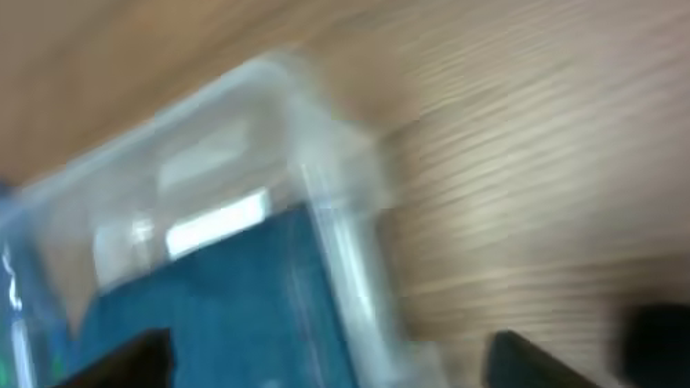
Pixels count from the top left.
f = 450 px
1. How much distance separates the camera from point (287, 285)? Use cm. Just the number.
33.6
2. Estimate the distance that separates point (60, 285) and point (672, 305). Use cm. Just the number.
60.3
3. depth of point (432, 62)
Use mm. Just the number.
330
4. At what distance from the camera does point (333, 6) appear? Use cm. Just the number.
36.7
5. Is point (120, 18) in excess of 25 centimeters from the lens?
Yes
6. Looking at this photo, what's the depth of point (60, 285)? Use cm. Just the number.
53.1
